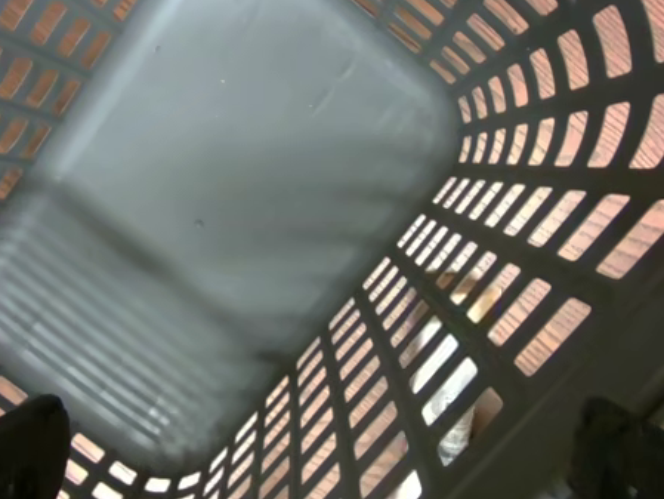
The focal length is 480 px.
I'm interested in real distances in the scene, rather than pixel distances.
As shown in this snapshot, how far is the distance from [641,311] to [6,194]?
367 mm

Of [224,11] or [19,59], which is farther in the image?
[224,11]

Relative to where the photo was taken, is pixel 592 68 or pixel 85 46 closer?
pixel 592 68

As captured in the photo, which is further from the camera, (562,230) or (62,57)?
(62,57)

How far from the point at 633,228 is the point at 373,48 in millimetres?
238

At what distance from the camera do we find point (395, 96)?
33.6 cm

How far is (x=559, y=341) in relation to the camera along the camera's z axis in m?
0.139

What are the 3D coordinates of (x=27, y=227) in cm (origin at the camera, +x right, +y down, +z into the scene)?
(-22.4, -1.6, 34.3)

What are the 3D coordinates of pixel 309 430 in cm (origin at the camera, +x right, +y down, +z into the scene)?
(-1.2, 9.6, 25.3)

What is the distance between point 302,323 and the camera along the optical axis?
35.6 cm

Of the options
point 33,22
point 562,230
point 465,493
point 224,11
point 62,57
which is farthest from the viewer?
point 224,11

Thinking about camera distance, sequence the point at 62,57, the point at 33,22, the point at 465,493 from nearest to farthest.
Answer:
the point at 465,493, the point at 33,22, the point at 62,57

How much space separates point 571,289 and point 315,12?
0.864 ft

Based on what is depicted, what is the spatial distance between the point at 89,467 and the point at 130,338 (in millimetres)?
95

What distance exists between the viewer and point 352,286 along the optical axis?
1.135 feet

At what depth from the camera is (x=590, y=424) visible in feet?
0.280

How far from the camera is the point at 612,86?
0.178 meters

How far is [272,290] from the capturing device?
0.353m

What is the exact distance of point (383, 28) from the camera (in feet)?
1.052

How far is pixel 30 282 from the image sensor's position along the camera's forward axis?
0.349 meters

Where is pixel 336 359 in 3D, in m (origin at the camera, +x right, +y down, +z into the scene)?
(0.002, 0.066, 0.288)

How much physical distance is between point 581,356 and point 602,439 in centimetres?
5.2

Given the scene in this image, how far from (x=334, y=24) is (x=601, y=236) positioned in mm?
245
